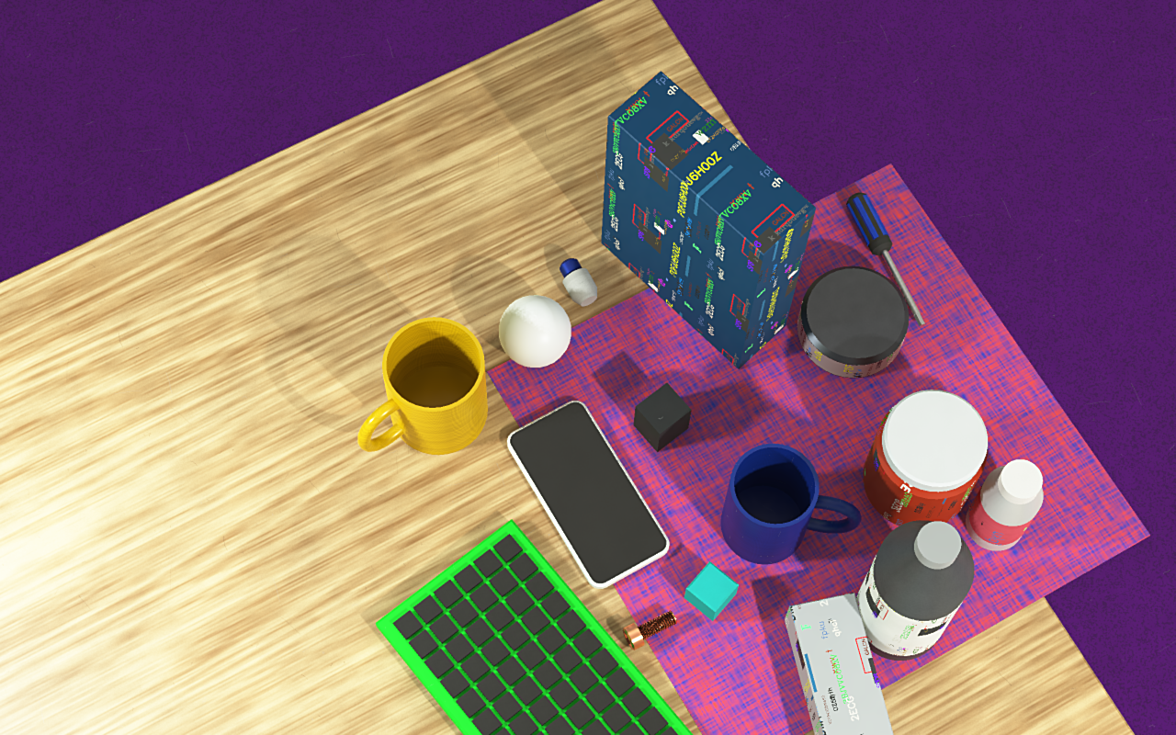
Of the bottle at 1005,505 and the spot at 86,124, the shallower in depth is the bottle at 1005,505.
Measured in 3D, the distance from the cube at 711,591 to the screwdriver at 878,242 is 0.33 m.
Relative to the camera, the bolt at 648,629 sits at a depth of 1.59 m.
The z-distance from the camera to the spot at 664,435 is 1.64 m.
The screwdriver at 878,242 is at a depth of 1.71 m.
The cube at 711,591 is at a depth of 1.59 m.
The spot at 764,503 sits 1.64 m from the camera.
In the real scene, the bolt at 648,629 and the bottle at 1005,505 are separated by 0.28 m, point to point.
